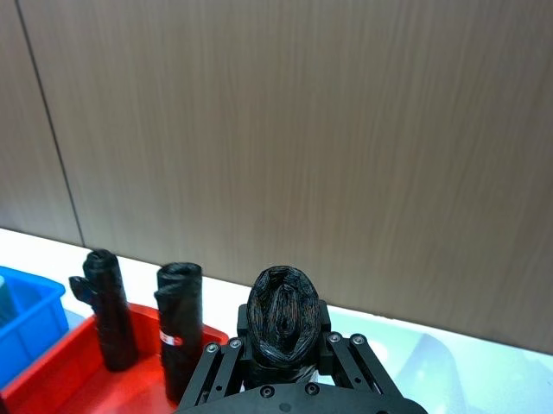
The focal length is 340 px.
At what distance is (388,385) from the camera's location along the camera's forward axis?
0.390 feet

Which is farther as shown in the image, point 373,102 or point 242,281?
point 242,281

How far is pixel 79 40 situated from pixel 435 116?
0.496 m

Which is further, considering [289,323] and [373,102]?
[373,102]

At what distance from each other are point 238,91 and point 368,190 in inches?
8.41

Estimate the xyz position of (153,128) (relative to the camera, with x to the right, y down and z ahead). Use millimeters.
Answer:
(-183, -119, 510)

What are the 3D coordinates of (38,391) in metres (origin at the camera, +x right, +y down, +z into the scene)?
(-0.247, 0.192, 0.352)

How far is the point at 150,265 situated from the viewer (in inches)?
24.97

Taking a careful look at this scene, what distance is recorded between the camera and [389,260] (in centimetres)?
48.2

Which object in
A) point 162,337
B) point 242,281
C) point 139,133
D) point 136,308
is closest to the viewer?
point 162,337

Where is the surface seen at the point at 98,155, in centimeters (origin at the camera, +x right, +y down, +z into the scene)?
(-29.5, -8.7, 56.5)

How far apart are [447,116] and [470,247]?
173mm

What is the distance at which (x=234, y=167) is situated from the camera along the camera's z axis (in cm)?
49.6

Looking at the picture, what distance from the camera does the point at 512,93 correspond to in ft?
1.155

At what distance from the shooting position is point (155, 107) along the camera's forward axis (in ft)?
1.622

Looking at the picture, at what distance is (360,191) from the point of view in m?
0.452

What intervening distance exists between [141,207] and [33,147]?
0.227 meters

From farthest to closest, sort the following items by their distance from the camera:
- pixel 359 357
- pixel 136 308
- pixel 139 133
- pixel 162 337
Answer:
pixel 139 133, pixel 136 308, pixel 162 337, pixel 359 357

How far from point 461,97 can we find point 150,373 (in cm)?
49.2

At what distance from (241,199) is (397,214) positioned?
22.4 cm

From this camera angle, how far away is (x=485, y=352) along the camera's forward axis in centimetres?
47.4

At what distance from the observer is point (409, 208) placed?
0.440 metres

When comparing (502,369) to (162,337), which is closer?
(162,337)
